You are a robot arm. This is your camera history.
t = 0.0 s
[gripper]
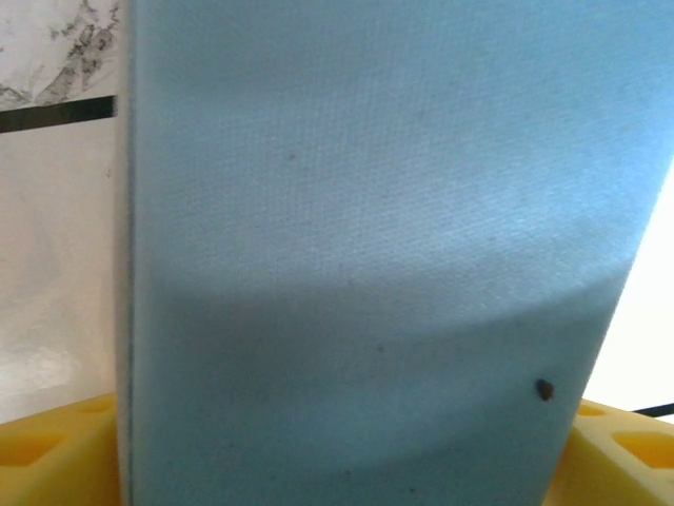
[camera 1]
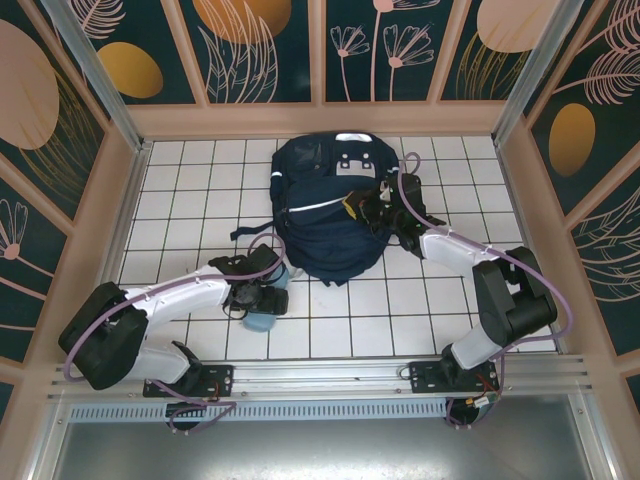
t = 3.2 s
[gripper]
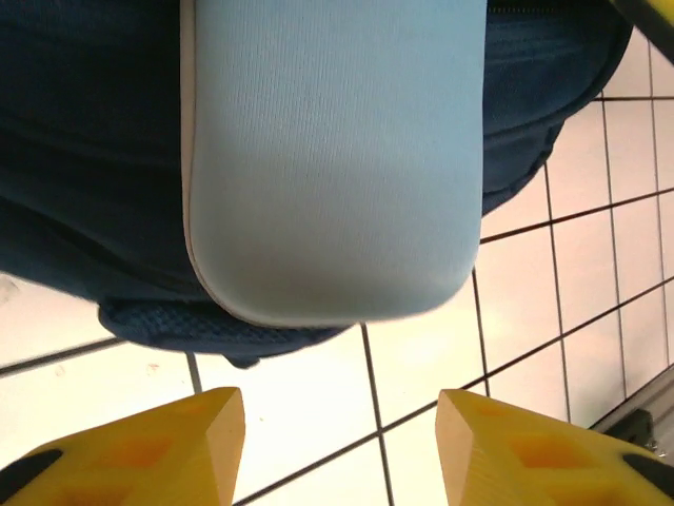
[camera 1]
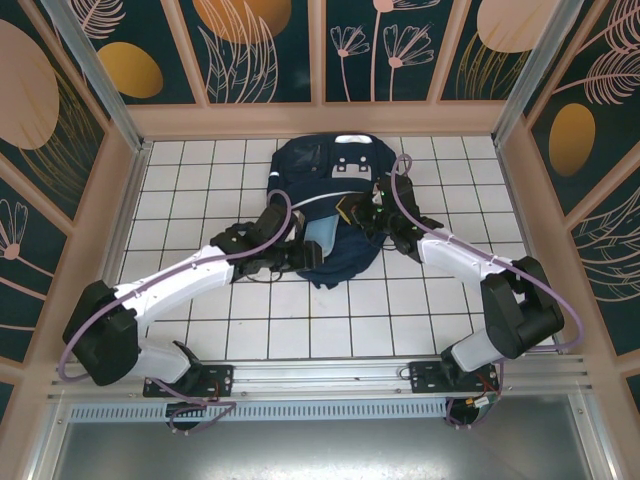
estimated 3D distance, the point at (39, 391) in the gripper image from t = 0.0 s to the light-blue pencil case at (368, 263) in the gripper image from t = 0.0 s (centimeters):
9.0
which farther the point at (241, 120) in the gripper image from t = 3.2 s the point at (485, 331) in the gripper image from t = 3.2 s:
point at (485, 331) in the gripper image from t = 3.2 s
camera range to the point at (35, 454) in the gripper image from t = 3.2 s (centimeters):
6.4
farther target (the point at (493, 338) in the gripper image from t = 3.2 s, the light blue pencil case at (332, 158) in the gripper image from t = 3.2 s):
point at (493, 338) in the gripper image from t = 3.2 s
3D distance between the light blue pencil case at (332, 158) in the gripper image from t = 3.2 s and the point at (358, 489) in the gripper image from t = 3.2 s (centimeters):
23.0
